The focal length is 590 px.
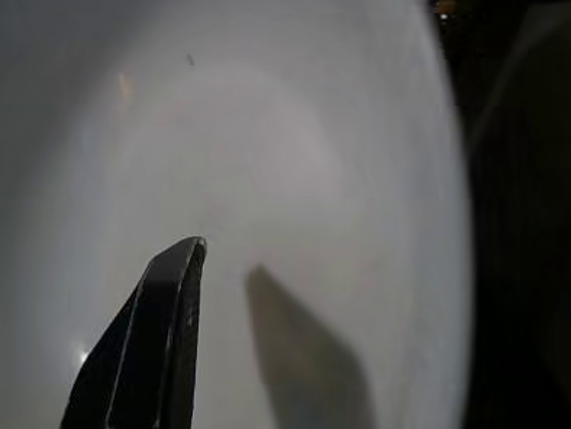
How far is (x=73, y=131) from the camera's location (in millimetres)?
155

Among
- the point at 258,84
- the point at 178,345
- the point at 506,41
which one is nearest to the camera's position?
the point at 178,345

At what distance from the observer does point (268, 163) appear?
0.415ft

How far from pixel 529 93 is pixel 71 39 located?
27.7cm

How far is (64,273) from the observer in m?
0.158

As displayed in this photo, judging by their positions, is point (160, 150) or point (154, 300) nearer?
point (154, 300)

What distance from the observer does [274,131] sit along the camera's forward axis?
0.413 feet

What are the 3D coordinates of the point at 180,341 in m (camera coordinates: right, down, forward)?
(-0.014, 0.017, 0.080)

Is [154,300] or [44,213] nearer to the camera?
[154,300]

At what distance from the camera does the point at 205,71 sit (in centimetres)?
13.9

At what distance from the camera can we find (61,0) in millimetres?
136

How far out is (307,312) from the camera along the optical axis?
0.383 feet

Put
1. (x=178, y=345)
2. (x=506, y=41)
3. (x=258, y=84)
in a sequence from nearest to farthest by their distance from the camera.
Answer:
(x=178, y=345) < (x=258, y=84) < (x=506, y=41)

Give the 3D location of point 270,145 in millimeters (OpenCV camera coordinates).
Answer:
(-3, -15, 127)

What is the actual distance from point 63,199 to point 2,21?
0.161 ft

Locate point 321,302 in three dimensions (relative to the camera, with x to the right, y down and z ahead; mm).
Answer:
(7, 16, 114)

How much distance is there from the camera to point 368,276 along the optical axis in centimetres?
10.4

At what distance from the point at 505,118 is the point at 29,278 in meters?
0.255

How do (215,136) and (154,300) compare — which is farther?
(215,136)

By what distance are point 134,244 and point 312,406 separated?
0.214 feet

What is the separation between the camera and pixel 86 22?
5.53 inches

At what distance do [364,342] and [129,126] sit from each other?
0.086 meters

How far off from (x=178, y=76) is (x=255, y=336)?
66mm
